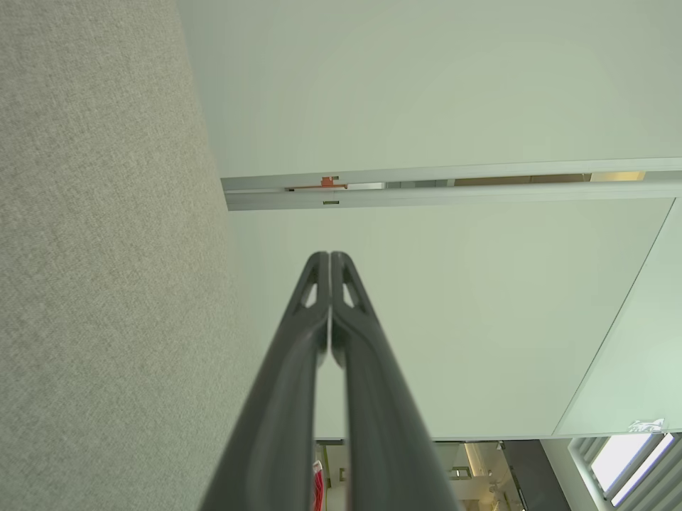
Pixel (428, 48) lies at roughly 0.597m from the camera.
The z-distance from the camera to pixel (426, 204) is 0.755m.
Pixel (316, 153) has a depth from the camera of 0.696m.
